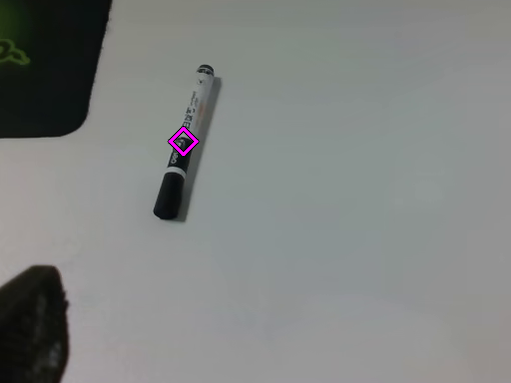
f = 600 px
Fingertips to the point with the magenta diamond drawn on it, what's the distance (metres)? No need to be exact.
0.33 meters.
